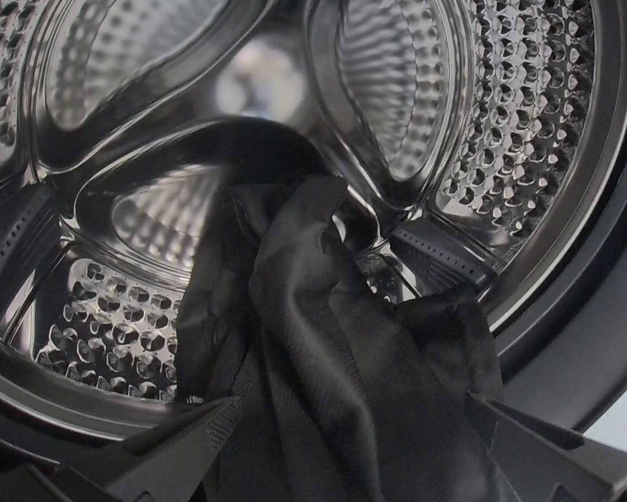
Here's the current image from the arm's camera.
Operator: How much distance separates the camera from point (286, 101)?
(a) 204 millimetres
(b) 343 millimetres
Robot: a
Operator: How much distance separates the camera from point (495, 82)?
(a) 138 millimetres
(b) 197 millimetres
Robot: b
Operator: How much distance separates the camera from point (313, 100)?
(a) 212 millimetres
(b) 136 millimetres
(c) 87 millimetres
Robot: a
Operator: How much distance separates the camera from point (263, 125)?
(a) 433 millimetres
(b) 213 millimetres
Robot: b
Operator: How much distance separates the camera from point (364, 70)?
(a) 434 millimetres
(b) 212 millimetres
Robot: b
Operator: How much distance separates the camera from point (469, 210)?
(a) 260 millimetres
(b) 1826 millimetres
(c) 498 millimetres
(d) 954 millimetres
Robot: a
